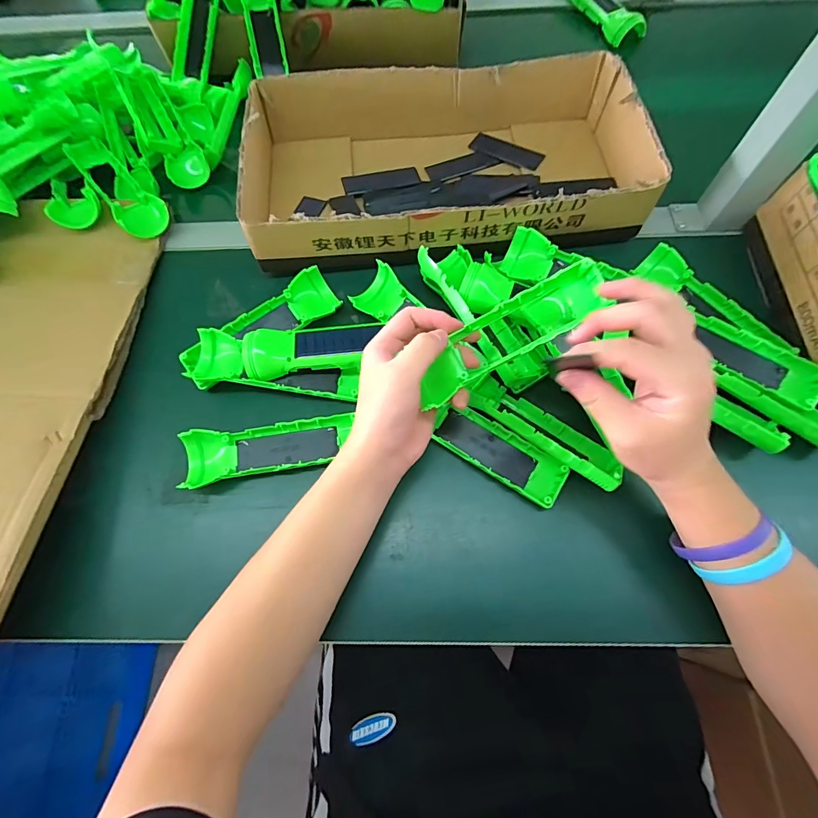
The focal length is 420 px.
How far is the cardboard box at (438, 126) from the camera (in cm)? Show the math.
Opposite edges: (236, 180), (660, 139)
Actual size ~ 46.0 cm
Size in pixels = sqrt((660 - 236)**2 + (180 - 139)**2) = 426 px
Depth = focal length * actual size / size in pixels = 420 * 46.0 / 426 = 45.4 cm
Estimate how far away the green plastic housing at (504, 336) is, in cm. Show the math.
Opposite edges: (420, 385), (602, 278)
Actual size ~ 16.4 cm
Size in pixels = sqrt((602 - 420)**2 + (385 - 278)**2) = 211 px
Depth = focal length * actual size / size in pixels = 420 * 16.4 / 211 = 32.6 cm
